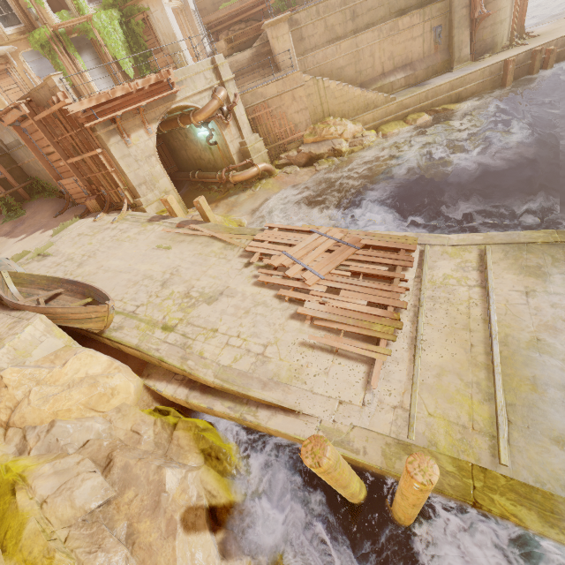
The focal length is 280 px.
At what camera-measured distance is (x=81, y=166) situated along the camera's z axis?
13.5 meters

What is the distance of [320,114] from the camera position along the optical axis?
56.5 ft

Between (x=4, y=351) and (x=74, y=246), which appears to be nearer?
(x=4, y=351)

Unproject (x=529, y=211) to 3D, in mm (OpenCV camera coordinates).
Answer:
(8680, -2500, 9938)

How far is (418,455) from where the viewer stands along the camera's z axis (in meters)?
3.20

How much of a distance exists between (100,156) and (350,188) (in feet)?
38.7

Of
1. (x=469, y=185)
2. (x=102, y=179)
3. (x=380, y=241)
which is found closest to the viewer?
(x=380, y=241)

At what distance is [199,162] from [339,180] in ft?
33.1

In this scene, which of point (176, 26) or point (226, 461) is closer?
point (226, 461)

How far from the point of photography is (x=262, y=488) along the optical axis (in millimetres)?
5613

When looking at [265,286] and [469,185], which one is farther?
[469,185]

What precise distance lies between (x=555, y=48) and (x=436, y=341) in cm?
2258

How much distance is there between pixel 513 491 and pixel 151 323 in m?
8.29

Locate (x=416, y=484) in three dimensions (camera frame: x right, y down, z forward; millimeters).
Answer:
(1441, 2173, 3043)

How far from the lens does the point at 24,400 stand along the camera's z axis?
6090 mm

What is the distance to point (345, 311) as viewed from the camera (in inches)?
279

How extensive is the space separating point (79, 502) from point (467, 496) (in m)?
6.04

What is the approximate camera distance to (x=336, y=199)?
14641 mm

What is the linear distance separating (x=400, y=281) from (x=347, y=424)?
417 centimetres

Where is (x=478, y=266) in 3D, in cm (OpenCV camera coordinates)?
(523, -44, 753)

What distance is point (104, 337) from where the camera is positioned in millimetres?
8023

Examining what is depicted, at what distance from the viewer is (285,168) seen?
17.7m

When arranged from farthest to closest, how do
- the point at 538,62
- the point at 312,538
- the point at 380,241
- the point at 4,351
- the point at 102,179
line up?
the point at 538,62 → the point at 102,179 → the point at 380,241 → the point at 4,351 → the point at 312,538
